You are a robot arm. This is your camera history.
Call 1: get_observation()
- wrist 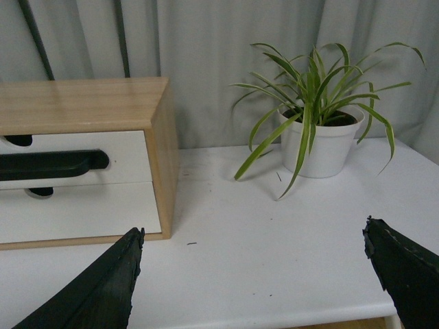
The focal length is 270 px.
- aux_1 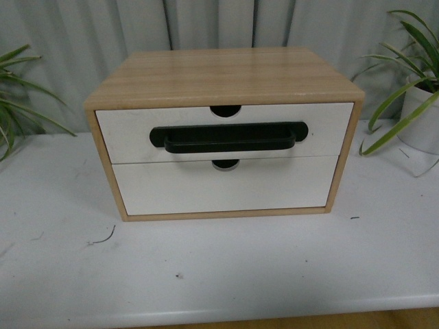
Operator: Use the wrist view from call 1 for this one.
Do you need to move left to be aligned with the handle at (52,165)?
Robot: yes
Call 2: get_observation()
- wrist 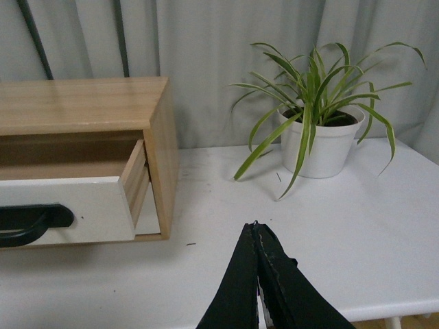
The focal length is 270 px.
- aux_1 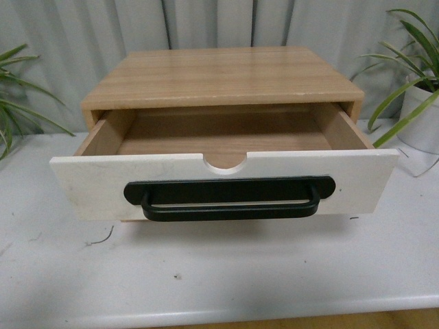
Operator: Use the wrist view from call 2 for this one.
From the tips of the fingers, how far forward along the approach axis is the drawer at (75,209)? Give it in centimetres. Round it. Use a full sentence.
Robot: The drawer at (75,209) lies ahead of the gripper tips, along the gripper axis, by 13 cm.
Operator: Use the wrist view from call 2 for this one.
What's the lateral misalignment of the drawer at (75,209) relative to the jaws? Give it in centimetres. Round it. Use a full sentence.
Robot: The left/right displacement of the drawer at (75,209) relative to the tool tip is 15 cm to the left.
